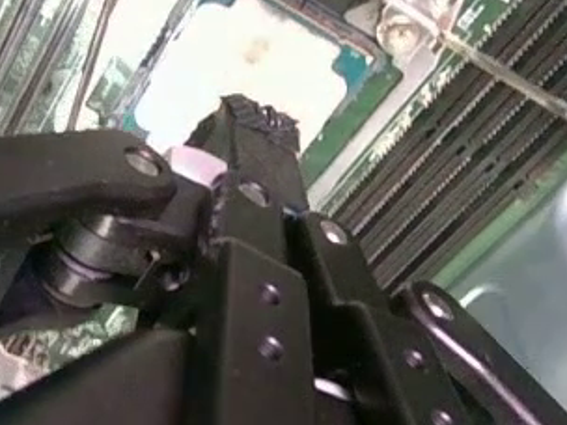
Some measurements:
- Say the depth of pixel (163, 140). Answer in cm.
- 19 centimetres
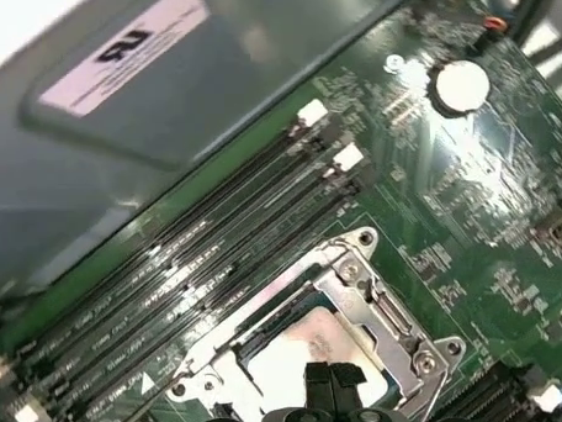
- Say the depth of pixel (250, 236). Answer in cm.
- 19 centimetres
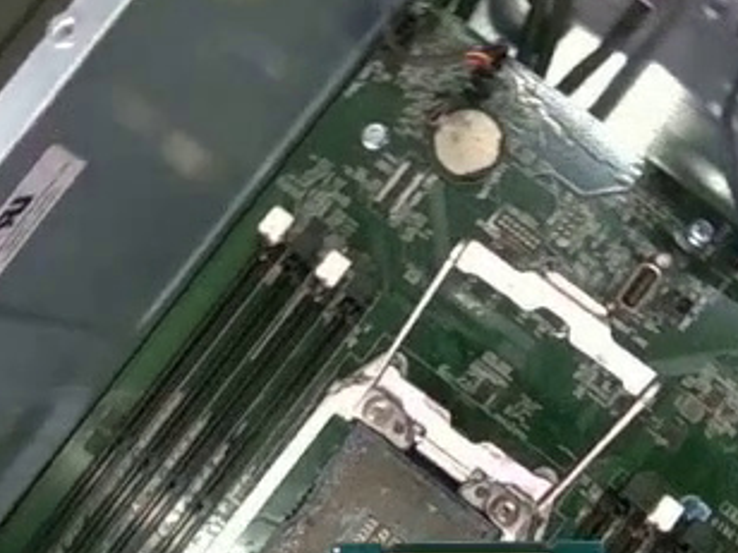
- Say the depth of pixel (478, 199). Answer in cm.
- 28 centimetres
